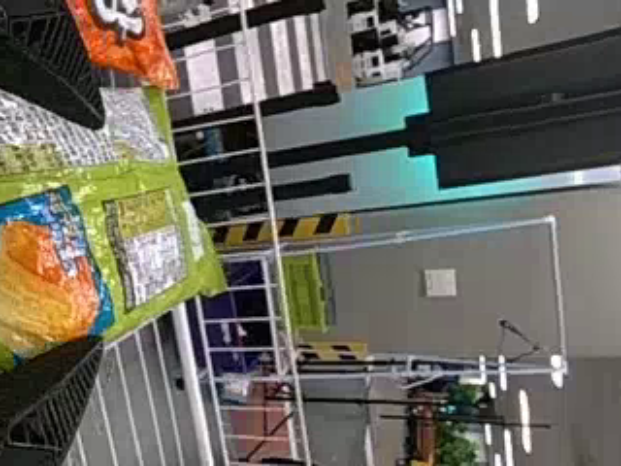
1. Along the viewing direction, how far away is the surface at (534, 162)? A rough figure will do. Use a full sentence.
From the lens, the surface at (534, 162) is about 117 cm away.
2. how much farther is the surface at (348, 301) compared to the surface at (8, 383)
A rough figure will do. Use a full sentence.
The front-to-back separation from the surface at (8, 383) back to the surface at (348, 301) is 195 cm.
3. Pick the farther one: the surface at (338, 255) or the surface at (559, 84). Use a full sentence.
Comparing the surface at (338, 255) with the surface at (559, 84), the object at greater depth is the surface at (338, 255).
